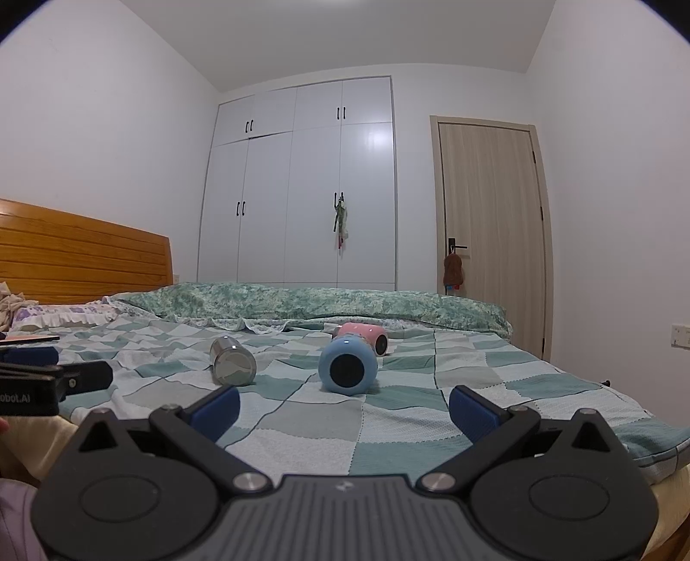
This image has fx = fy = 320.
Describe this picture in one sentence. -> A robot gripper is held over a bed with a patchwork-patterned cover, where a few cup-like objects lie on their sides, with a tall built-in wardrobe and a closed door behind.
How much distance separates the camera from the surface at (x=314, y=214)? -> 240 centimetres
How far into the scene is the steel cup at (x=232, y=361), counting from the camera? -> 43 centimetres
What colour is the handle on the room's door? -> Black.
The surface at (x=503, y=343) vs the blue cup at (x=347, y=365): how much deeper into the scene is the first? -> 32 centimetres
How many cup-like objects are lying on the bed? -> There are three cup-like objects on the bed.
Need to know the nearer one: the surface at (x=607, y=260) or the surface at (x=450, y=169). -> the surface at (x=607, y=260)
